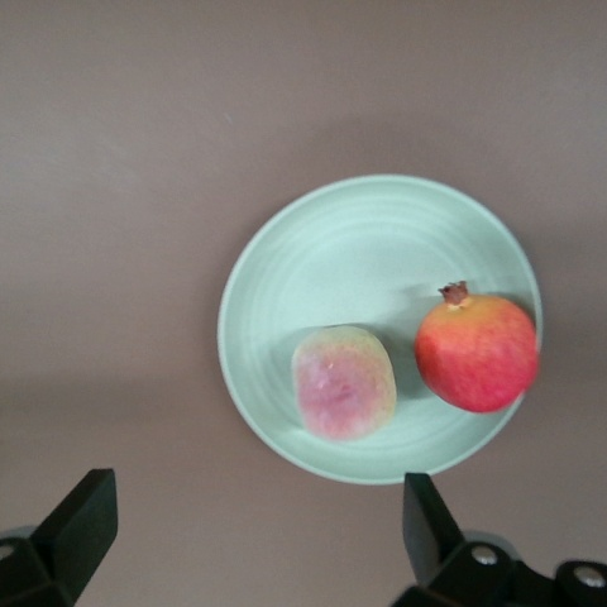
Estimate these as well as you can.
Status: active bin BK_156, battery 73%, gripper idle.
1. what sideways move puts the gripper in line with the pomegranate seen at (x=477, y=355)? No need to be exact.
Probably 12 centimetres to the right.
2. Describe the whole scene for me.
A pale green round plate sits on a plain brownish-grey surface, holding a red pomegranate and a pale pink and yellowish fruit that looks like a peach. Two black gripper fingers reach in from the bottom edge of the view.
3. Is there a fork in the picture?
No, there's no fork.
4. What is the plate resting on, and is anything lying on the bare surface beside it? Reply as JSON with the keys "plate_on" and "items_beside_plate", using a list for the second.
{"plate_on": "plain brownish-grey surface", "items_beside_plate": []}
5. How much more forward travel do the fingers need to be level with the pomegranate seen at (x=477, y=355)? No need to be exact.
The pomegranate seen at (x=477, y=355) is 13 centimetres ahead.
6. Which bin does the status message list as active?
BK_156
